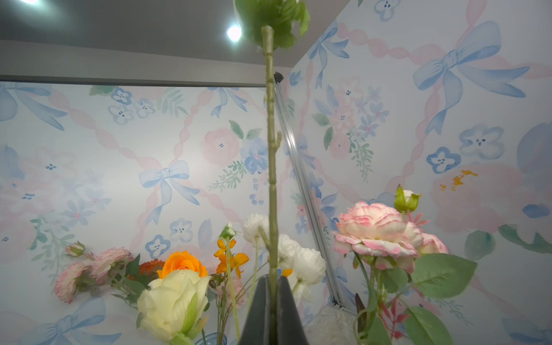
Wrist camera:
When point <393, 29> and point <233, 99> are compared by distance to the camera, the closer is point <393, 29>.
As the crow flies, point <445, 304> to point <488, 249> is 20.2 cm.
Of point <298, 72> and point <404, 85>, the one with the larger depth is point <298, 72>.
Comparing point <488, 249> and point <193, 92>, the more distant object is point <193, 92>.
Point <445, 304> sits 54.0 cm from the camera.
